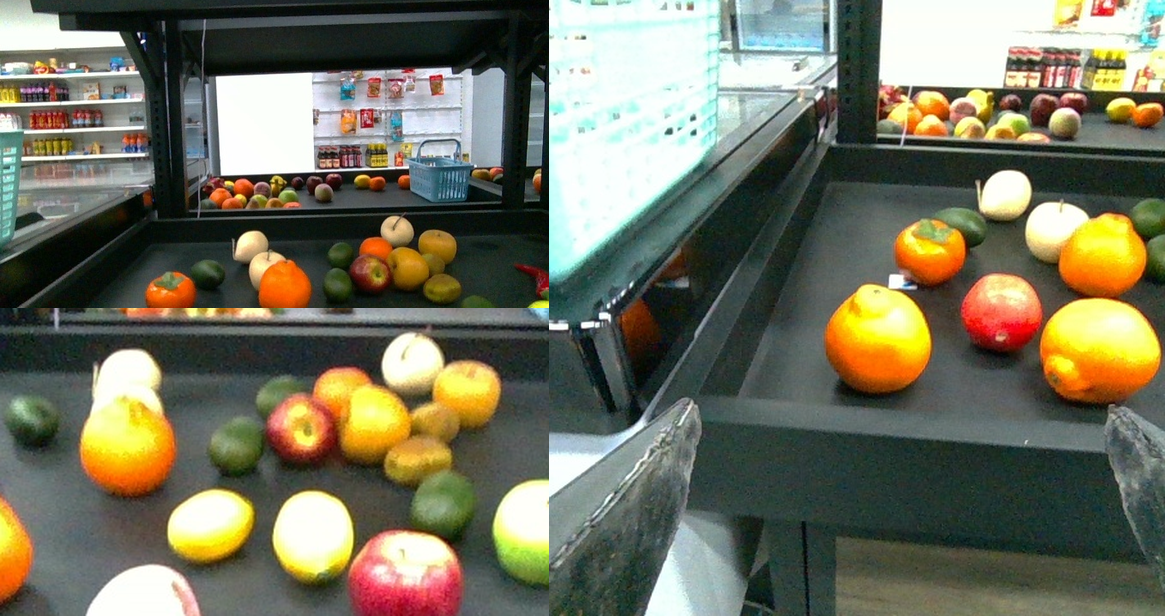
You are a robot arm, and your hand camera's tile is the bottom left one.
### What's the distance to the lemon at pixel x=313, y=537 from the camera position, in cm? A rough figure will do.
50

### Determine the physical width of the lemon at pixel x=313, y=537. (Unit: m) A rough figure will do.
0.07

